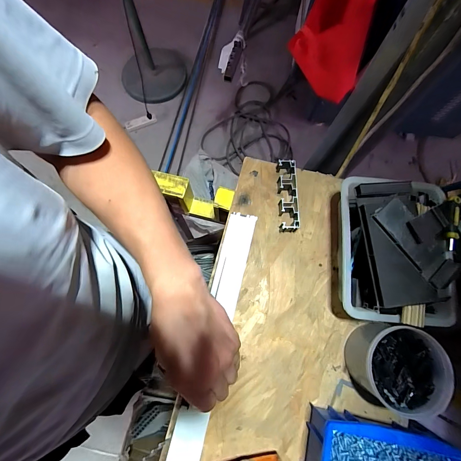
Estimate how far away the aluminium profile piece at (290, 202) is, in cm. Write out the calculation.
Endpoints: (285, 159), (290, 232)
Actual size ≈ 13.7 cm
Size in pixels = sqrt((290 - 285)^2 + (232 - 159)^2) = 73 px
Focal length ≈ 260 px
Depth = focal length * actual size / size in pixels = 260 * 13.7 / 73 = 48.8 cm
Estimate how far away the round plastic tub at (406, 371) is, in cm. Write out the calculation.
Endpoints: (345, 367), (453, 367)
Actual size ≈ 16.8 cm
Size in pixels = 453 - 345 = 108 px
Depth = focal length * actual size / size in pixels = 260 * 16.8 / 108 = 40.4 cm
